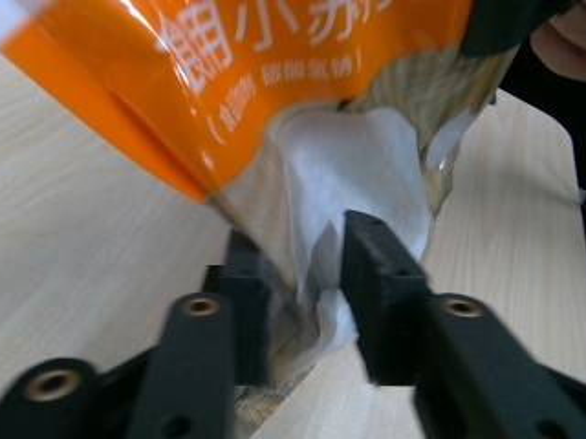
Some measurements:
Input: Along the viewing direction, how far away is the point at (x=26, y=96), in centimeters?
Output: It's about 17.9 cm away.
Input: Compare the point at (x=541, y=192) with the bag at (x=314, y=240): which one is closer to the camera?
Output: I'd say the bag at (x=314, y=240).
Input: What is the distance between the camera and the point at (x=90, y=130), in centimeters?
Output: About 18.0 cm.
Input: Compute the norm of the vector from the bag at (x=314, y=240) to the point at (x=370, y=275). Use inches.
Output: The distance is about 0.7 in.
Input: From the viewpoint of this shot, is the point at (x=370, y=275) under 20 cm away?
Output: Yes.
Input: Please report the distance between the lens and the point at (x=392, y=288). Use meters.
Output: Looks like 0.075 m.
